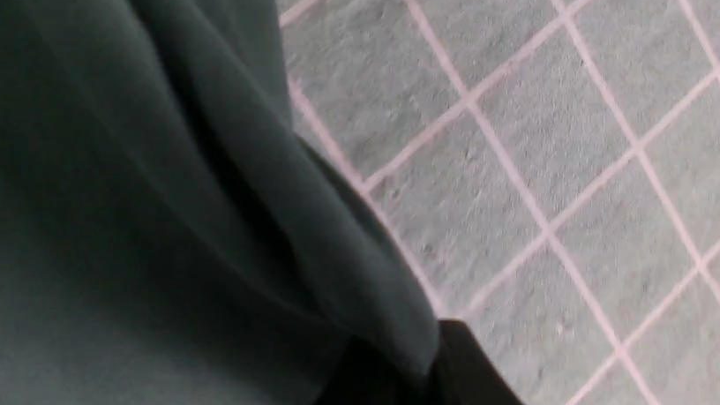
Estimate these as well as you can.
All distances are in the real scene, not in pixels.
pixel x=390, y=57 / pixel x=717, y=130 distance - 12.2 cm.
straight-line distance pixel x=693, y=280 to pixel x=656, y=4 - 9.0 cm.
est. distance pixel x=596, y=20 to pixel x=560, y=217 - 5.9 cm.
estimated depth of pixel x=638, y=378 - 25.4 cm.
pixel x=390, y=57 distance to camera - 20.4 cm.
